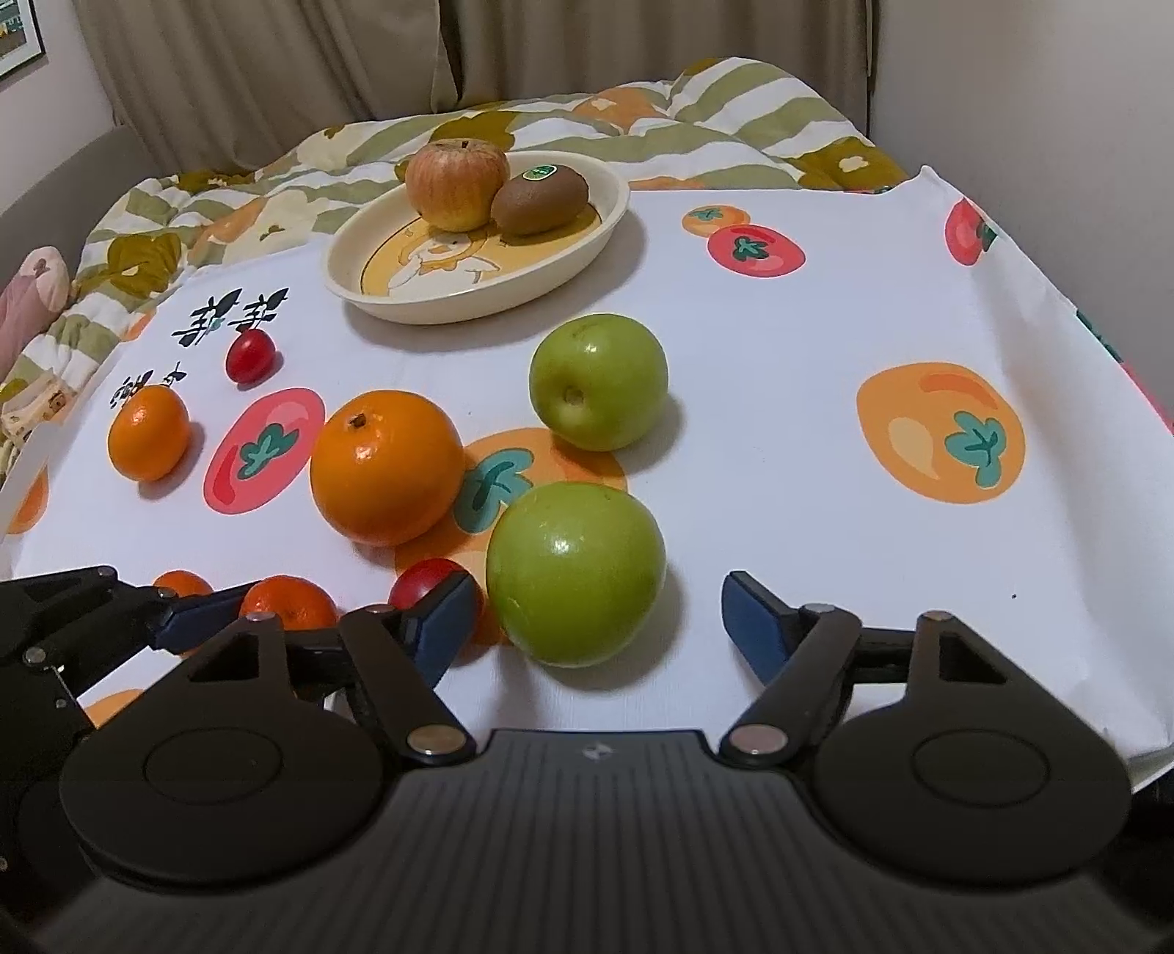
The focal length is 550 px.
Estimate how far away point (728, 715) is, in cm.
15.2
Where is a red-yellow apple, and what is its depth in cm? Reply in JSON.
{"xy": [456, 183], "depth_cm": 30.6}
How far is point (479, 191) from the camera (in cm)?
31.4
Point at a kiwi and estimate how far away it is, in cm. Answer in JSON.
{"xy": [541, 198], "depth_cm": 30.7}
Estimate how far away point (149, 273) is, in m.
0.83
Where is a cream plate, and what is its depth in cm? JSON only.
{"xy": [587, 249], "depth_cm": 27.3}
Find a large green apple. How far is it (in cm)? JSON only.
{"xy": [577, 572], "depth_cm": 13.9}
